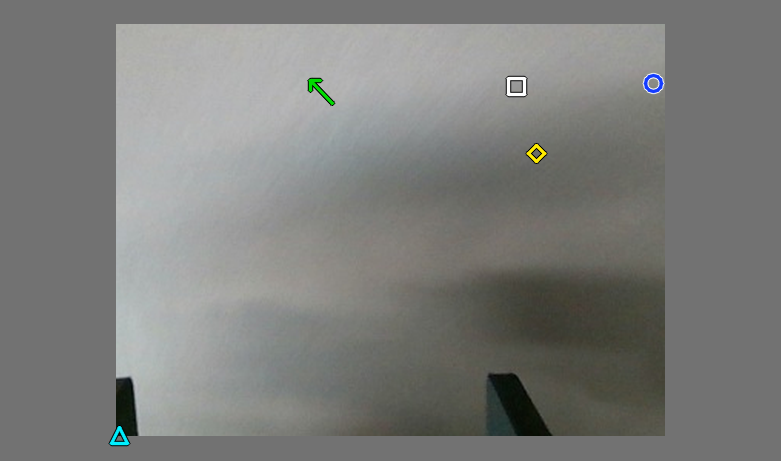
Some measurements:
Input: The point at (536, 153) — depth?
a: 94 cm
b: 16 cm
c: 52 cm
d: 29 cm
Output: b
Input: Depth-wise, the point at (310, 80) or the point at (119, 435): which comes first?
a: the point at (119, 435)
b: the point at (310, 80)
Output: a
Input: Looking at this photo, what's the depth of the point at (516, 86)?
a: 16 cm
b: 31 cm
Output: a
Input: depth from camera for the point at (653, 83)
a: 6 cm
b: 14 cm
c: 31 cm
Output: b
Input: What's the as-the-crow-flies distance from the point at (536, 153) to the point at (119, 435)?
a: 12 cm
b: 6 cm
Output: a
